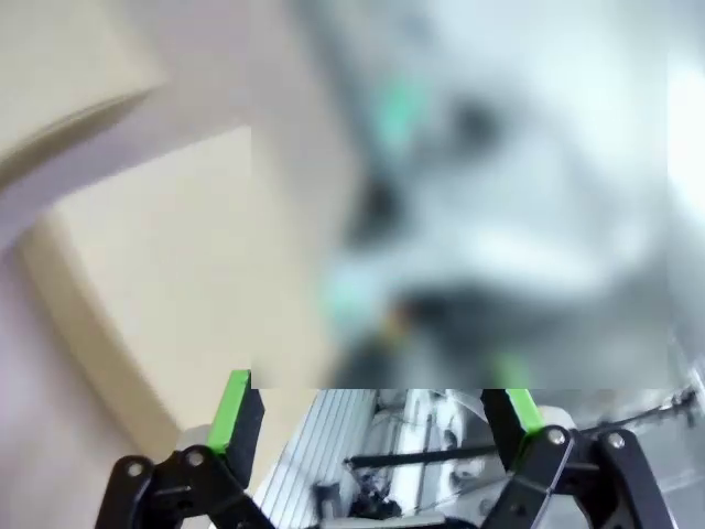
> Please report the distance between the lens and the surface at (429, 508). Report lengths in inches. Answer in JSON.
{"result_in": 37.4}
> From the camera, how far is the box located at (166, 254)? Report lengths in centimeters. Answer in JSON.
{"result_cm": 25.7}
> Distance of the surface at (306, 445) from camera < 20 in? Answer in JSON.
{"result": false}
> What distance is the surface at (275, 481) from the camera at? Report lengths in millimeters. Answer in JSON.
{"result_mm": 620}
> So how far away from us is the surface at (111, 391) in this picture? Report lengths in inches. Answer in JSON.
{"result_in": 7.3}
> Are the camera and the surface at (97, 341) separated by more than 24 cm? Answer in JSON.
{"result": false}
